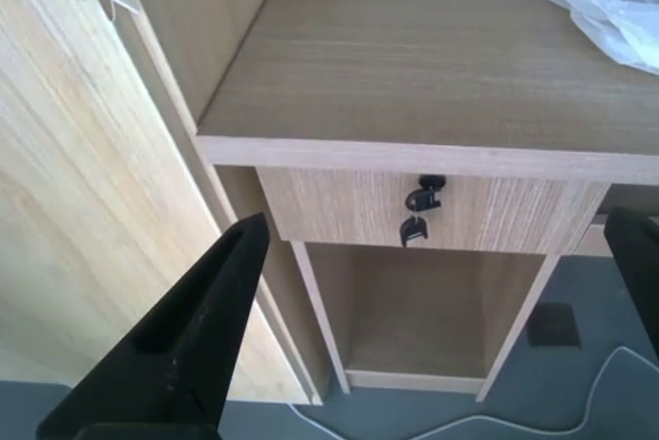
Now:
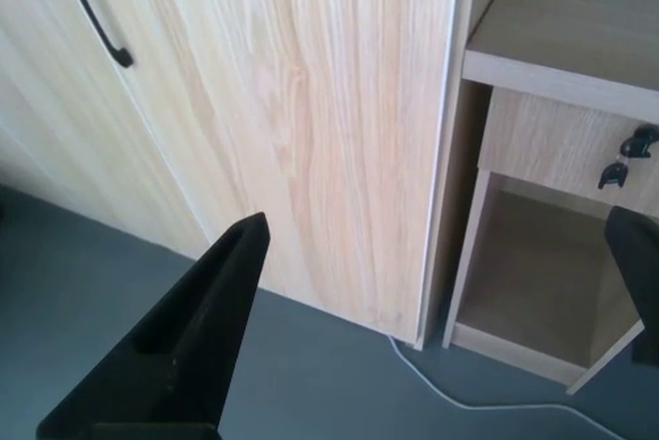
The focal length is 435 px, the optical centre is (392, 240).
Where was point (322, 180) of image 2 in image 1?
[118, 287]
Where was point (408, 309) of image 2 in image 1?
[284, 378]
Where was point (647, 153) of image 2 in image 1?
[436, 202]
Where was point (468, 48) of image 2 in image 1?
[199, 133]
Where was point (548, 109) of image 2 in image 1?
[321, 174]
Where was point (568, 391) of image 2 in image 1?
[477, 399]
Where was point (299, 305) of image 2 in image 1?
hidden
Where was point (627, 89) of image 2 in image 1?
[384, 148]
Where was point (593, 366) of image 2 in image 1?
[489, 377]
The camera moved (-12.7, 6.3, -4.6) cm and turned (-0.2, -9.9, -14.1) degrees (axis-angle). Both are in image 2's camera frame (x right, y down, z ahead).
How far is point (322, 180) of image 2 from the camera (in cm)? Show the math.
In image 1: (118, 287)
Lens distortion: small
With the camera's turn undone = (118, 287) rotated by (0.2, 9.9, 14.1) degrees = (210, 228)
Shift in x = 210 - 322 = -112 px
Pixels from centre = 210 - 392 = -182 px
Depth = (focal length * move right - pixels from centre * move ahead) / shift = (435 * (-12.7) - (-182) * (-4.6)) / (-112) = (-5524.5 - 837.2) / (-112) = -6361.7 / (-112) = 56.8 cm
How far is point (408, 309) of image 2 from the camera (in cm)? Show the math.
In image 1: (284, 378)
Lens distortion: small
With the camera's turn undone = (284, 378) rotated by (0.2, 9.9, 14.1) degrees = (332, 351)
Shift in x = 332 - 408 = -76 px
Pixels from centre = 332 - 392 = -60 px
Depth = (focal length * move right - pixels from centre * move ahead) / shift = (435 * (-12.7) - (-60) * (-4.6)) / (-76) = (-5524.5 - 276) / (-76) = -5800.5 / (-76) = 76.3 cm
